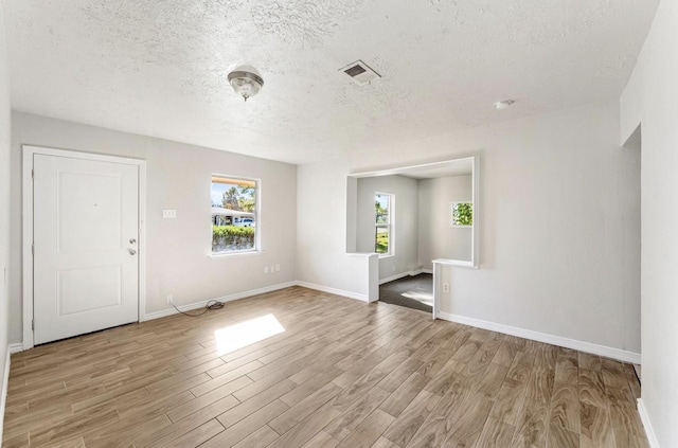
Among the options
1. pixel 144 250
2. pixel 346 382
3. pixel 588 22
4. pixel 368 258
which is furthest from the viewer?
pixel 368 258

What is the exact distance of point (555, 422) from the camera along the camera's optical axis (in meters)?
1.90

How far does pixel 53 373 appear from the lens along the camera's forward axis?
251 cm

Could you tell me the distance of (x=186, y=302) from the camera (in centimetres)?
423

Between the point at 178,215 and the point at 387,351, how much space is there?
3.41m

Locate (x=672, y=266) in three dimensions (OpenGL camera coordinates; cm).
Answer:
(165, -21, -141)

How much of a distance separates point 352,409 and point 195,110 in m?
3.09

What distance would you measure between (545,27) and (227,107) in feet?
8.67

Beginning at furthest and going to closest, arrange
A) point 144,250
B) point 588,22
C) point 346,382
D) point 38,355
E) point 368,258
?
1. point 368,258
2. point 144,250
3. point 38,355
4. point 346,382
5. point 588,22

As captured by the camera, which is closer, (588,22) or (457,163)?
(588,22)

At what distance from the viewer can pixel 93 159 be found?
134 inches

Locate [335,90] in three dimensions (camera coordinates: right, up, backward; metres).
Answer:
(-0.03, 1.18, -2.51)

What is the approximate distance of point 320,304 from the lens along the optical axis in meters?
4.50

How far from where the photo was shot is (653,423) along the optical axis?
1709 millimetres

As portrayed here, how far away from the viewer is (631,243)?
264 centimetres

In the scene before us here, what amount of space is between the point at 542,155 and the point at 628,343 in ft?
6.52

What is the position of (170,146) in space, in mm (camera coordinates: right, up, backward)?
(-2410, 1103, -4043)

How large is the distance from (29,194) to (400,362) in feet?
13.8

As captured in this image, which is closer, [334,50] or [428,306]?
[334,50]

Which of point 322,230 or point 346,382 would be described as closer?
point 346,382

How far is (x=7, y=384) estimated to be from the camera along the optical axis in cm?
229

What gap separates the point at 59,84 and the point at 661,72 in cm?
421

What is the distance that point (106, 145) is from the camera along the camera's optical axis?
3.51 m
